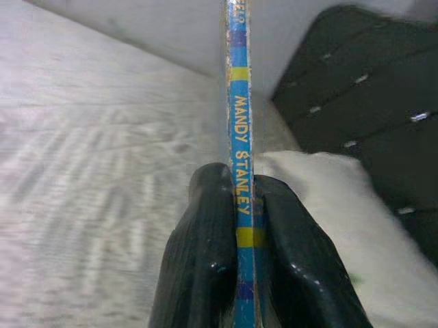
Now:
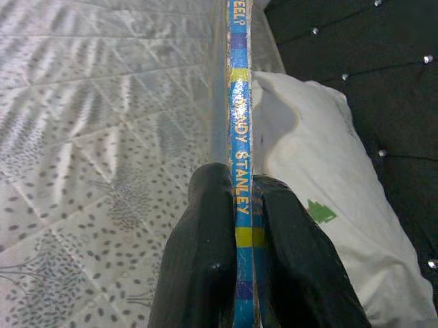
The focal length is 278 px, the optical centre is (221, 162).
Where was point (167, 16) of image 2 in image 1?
[183, 120]
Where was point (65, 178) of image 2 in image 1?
[96, 271]
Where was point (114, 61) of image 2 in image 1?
[139, 164]
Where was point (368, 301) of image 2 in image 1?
out of view
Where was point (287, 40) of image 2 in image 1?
[294, 120]
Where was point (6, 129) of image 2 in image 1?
[50, 234]
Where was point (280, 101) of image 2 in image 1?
[290, 175]
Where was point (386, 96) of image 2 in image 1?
[396, 153]
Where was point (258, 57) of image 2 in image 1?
[269, 139]
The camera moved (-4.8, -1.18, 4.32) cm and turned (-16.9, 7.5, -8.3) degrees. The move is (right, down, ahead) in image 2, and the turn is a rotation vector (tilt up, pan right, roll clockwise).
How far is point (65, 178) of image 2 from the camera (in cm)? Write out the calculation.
Same point in image 1: (96, 271)
Lens distortion: small
Corrected for the turn = (96, 271) rotated by (16.9, -7.5, 8.3) degrees = (49, 167)
Parallax in x = 49 - 65 = -16 px
Pixels from centre = 49 - 221 = -172 px
Depth = (focal length * move right - pixels from centre * move ahead) / parallax = (278 * (-4.8) - (-172) * 4.32) / (-16) = (-1334.4 - (-743.04)) / (-16) = -591.36 / (-16) = 37.0 cm
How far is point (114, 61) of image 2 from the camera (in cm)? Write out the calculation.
Same point in image 1: (139, 164)
Lens distortion: small
Corrected for the turn = (139, 164) rotated by (16.9, -7.5, 8.3) degrees = (99, 62)
Parallax in x = 99 - 114 = -15 px
Pixels from centre = 99 - 221 = -122 px
Depth = (focal length * move right - pixels from centre * move ahead) / parallax = (278 * (-4.8) - (-122) * 4.32) / (-15) = (-1334.4 - (-527.04)) / (-15) = -807.36 / (-15) = 53.8 cm
